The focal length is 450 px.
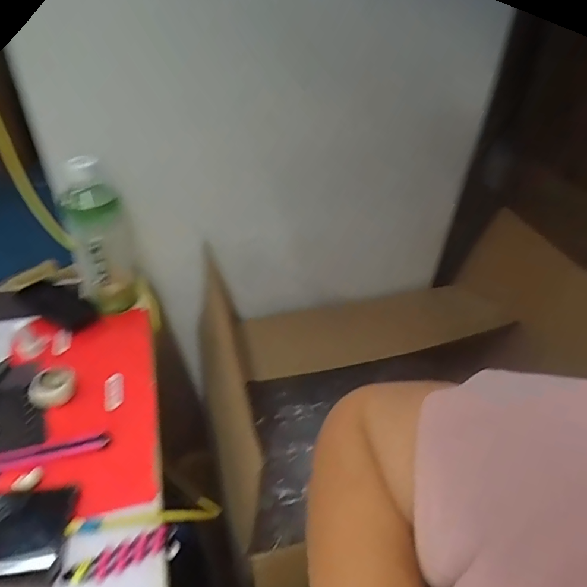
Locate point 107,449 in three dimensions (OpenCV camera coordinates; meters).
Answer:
(-0.186, 0.156, 0.450)

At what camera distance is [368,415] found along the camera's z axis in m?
0.314

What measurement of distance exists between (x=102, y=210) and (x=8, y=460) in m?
0.276

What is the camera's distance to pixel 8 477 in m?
0.422

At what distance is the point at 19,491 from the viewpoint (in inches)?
16.29

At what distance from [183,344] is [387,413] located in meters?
0.575

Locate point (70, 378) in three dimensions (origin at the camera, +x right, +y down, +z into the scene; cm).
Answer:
(-24.5, 9.3, 49.5)

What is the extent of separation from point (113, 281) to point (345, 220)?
20.85 inches

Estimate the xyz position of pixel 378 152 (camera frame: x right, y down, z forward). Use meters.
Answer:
(0.139, -0.232, 0.742)

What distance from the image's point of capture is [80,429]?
0.470m

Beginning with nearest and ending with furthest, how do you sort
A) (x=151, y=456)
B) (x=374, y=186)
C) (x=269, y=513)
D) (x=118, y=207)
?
(x=151, y=456) < (x=118, y=207) < (x=269, y=513) < (x=374, y=186)

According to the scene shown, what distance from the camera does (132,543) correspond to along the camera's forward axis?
38.6 centimetres

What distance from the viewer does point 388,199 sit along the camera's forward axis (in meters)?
0.830

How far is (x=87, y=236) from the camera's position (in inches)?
20.58

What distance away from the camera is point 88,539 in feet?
1.262

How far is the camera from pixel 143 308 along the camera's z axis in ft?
2.068

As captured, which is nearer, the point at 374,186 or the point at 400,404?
the point at 400,404

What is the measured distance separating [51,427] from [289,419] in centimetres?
40.0

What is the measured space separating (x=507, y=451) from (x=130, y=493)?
342 mm

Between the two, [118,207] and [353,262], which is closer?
[118,207]

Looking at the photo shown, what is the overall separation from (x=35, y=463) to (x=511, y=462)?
42.2cm

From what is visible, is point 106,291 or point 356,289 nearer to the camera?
point 106,291

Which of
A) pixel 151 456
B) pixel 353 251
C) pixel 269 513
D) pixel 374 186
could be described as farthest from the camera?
pixel 353 251
